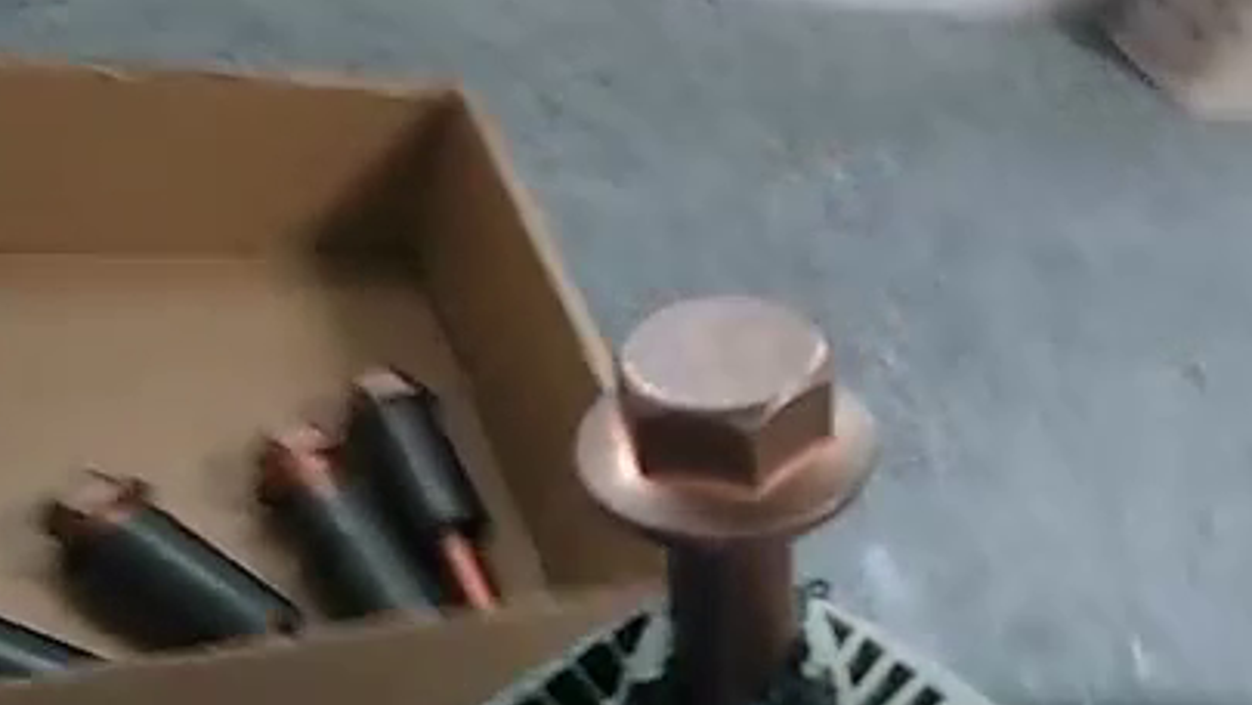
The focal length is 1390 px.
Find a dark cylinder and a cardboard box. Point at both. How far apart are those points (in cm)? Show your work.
Dark cylinder: pixel (137, 567), depth ≈ 24.9 cm
Cardboard box: pixel (51, 273), depth ≈ 30.9 cm
Offset in the image plane ≈ 7.5 cm
Depth offset = 30.9 − 24.9 = 6.0 cm
Distance = √(offset in the image plane² + depth offset²) = √(7.5² + 6.0²) = 9.6 cm
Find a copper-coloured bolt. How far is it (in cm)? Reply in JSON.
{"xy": [731, 443], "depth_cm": 8.7}
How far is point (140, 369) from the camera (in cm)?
29.8
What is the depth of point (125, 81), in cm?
29.5
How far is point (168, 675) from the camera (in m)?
0.20
